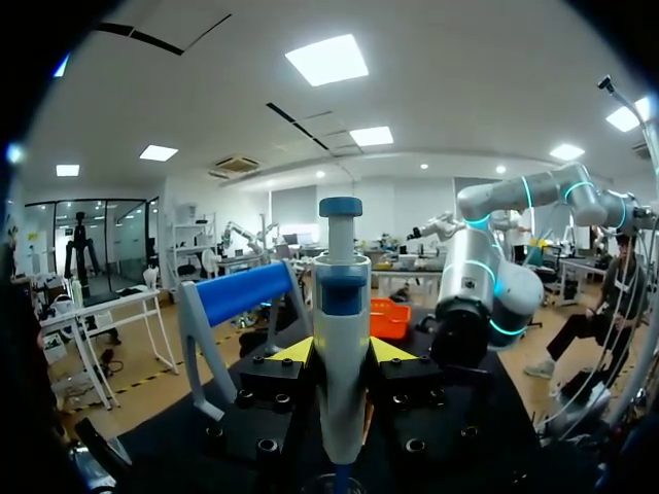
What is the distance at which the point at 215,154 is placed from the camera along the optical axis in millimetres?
3106

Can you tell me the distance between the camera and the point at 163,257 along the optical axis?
353.0 centimetres

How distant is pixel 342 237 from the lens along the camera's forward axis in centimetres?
8.6

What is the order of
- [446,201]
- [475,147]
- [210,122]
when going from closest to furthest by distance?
1. [210,122]
2. [475,147]
3. [446,201]

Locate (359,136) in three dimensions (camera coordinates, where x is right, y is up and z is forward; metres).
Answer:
(0.303, 1.872, 2.996)

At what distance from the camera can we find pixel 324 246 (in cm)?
594.9

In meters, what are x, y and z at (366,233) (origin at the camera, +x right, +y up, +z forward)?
(0.665, 0.632, 5.585)

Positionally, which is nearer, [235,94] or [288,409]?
[288,409]

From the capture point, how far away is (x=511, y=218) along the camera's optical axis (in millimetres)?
1813

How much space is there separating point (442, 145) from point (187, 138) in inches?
162.90

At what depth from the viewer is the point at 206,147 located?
2727 millimetres

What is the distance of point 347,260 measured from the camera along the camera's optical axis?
0.087m

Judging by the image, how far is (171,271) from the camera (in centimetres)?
349.5

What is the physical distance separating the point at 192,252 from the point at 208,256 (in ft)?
6.242

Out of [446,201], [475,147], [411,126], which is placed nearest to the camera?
[411,126]

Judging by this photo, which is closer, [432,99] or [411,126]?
[432,99]

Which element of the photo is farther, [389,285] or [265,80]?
[389,285]

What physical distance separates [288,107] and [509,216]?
2788 millimetres

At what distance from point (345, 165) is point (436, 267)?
3.238 metres

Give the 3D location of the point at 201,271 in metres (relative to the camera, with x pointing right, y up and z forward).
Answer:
(-2.858, -0.277, 3.851)

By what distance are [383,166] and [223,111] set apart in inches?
132.22

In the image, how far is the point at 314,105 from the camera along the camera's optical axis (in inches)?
83.51

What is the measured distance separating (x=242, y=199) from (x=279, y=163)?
2.161 m
